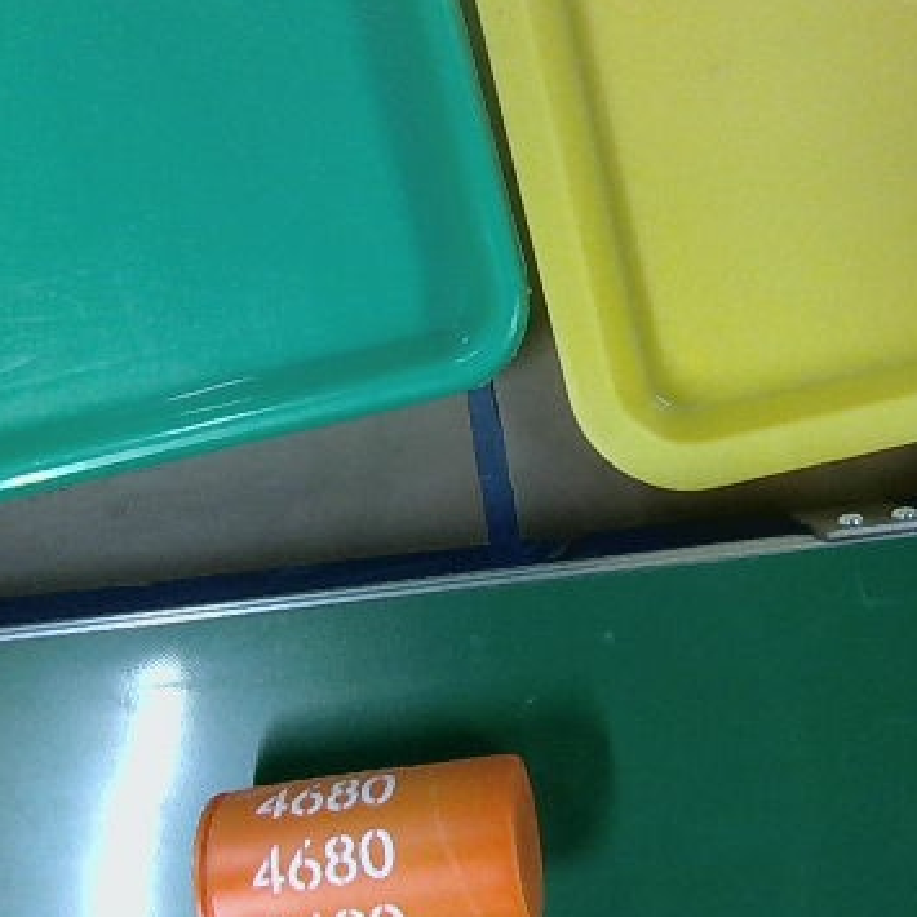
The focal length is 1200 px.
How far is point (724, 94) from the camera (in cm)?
37.0
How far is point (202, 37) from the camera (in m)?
0.364
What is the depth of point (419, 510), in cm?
38.8
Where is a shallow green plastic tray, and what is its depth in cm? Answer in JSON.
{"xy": [156, 200], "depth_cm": 37.1}
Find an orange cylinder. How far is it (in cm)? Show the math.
Position in the image: (362, 864)
Endpoints: (197, 884), (538, 841)
Apparent size = sqrt((538 - 197)**2 + (884 - 841)**2) = 344 px
Physical size ~ 8.7 cm
Depth = focal length * physical size / apparent size = 1200 * 8.7 / 344 = 30.3 cm
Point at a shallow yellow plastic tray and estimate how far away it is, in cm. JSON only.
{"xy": [861, 195], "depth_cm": 37.5}
